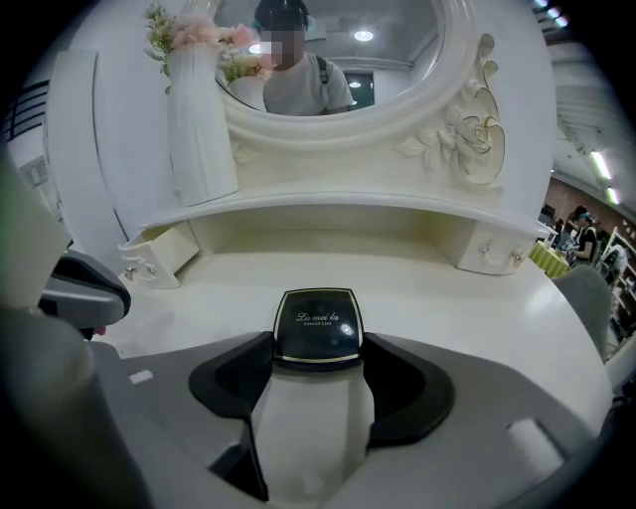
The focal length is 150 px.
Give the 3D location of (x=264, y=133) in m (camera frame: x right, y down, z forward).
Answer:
(-0.080, -0.185, 0.181)

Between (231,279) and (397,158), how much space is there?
0.294m

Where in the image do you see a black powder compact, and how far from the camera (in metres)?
[319,322], 0.100 metres

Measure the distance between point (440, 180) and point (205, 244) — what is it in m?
0.405

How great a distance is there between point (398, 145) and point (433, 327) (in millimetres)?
239

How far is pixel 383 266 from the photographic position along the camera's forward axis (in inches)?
7.02

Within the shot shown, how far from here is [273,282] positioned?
169 mm

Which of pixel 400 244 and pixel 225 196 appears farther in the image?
pixel 400 244

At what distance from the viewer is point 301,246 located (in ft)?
0.749

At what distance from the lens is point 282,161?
0.698 feet

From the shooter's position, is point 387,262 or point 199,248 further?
point 199,248

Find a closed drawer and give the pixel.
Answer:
[491, 254]

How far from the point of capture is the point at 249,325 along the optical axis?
4.97 inches

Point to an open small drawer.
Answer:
(155, 256)

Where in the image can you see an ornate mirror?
(338, 60)

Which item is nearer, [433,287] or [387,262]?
[433,287]

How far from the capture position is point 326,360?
8.7cm

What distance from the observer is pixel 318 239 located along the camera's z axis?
0.241m

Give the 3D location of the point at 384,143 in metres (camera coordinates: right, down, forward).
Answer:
(0.096, -0.165, 0.178)

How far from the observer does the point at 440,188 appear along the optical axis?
195 millimetres

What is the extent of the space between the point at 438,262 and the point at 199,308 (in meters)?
0.308
